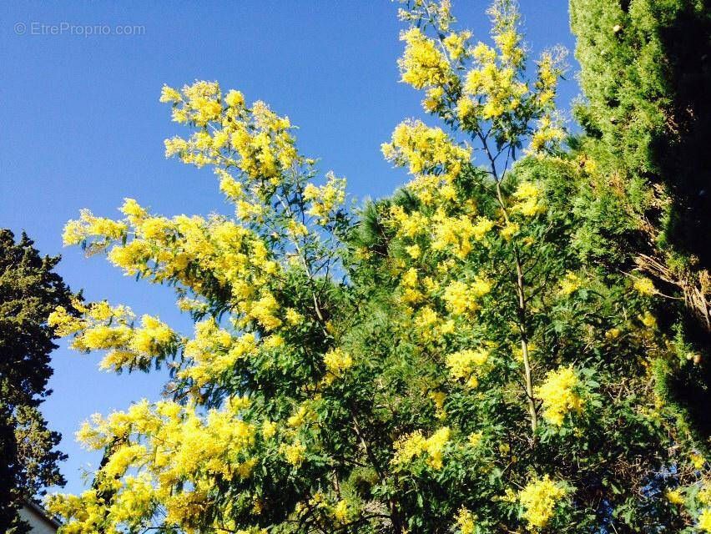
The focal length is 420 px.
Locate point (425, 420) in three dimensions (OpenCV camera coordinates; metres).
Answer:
(0.73, 1.61, 4.42)

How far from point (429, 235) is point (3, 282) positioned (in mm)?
12926

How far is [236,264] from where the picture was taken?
380 cm

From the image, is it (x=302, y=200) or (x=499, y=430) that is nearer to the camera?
(x=499, y=430)

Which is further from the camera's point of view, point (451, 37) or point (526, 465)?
point (451, 37)

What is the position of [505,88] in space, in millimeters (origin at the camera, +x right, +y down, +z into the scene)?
(1533, -1832, 4312)

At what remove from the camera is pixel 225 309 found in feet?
13.1

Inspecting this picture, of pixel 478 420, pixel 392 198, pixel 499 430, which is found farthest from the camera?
pixel 392 198

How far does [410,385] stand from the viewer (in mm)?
5648

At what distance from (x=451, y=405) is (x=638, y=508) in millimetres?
1883

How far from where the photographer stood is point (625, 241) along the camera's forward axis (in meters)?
4.30

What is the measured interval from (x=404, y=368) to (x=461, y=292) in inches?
38.2

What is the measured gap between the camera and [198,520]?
11.9ft

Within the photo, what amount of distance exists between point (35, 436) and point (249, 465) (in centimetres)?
1042

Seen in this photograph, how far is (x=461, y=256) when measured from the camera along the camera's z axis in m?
4.00

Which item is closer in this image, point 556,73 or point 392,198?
point 556,73

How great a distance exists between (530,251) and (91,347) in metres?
4.06

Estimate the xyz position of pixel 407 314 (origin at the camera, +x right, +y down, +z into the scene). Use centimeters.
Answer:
(59, 53, 477)

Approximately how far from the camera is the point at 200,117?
4664 mm

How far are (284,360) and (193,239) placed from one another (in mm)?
1306

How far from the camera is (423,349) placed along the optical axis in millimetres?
4785

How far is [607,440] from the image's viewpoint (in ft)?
12.7

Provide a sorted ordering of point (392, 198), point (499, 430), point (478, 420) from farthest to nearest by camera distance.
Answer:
point (392, 198)
point (478, 420)
point (499, 430)
